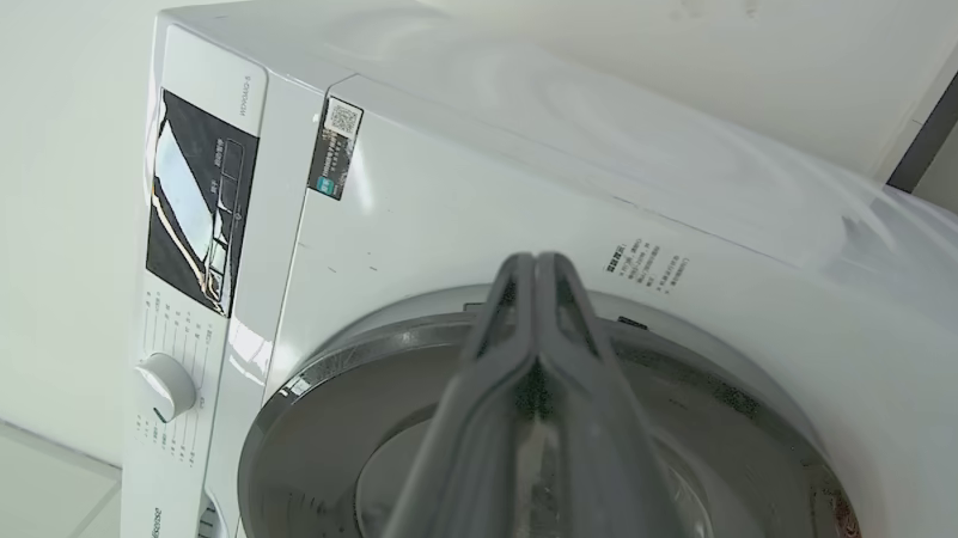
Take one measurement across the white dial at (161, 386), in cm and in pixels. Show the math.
Real size: about 5.2 cm
Edge pixels: (142, 361), (181, 411)
Apparent size = sqrt((181 - 142)^2 + (411 - 361)^2) = 63 px
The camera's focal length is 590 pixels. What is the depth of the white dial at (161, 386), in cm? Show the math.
Depth = focal length * real size / apparent size = 590 * 5.2 / 63 = 48.7 cm
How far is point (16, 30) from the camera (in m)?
0.983
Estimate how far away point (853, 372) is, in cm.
40.0
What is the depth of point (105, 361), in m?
1.242
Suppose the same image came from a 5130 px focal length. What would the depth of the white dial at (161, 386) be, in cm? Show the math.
Depth = focal length * real size / apparent size = 5130 * 5.2 / 63 = 423.4 cm
